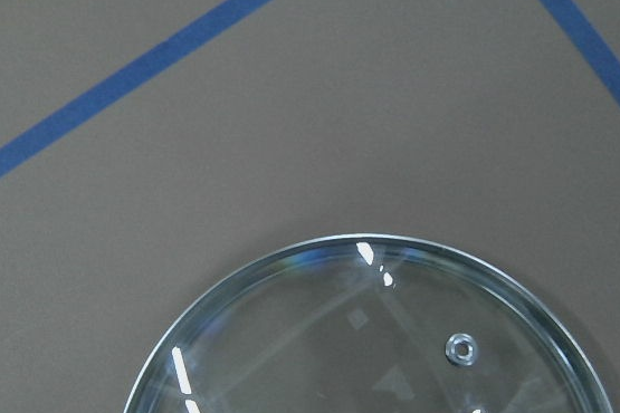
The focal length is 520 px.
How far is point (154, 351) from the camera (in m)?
0.20
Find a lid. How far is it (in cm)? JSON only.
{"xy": [336, 335], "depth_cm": 19.7}
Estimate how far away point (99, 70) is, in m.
0.21
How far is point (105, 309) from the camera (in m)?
0.20
